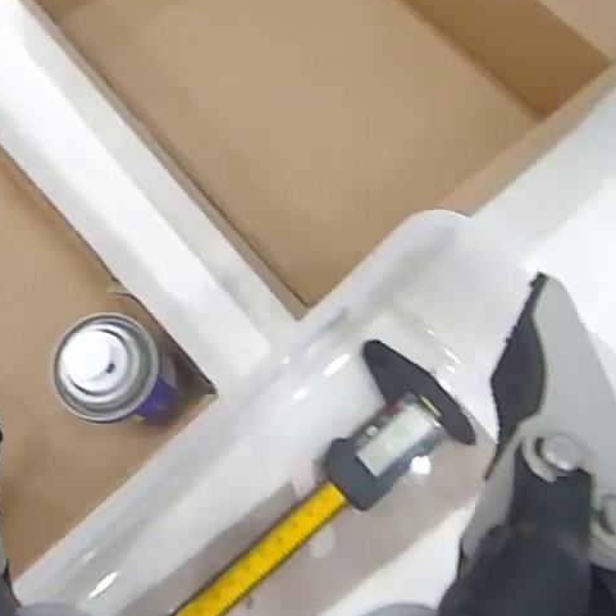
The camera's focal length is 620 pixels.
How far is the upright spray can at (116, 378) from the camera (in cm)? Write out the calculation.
Physical size ≈ 4.3 cm
Endpoints: (116, 423), (118, 313)
Size in pixels = √((118 - 116)² + (423 - 313)²) = 110 px
Distance from the camera = focal length × physical size / size in pixels = 620 × 4.3 / 110 = 24.2 cm
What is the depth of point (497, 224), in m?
0.360
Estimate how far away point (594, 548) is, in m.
0.080
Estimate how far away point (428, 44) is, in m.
0.400
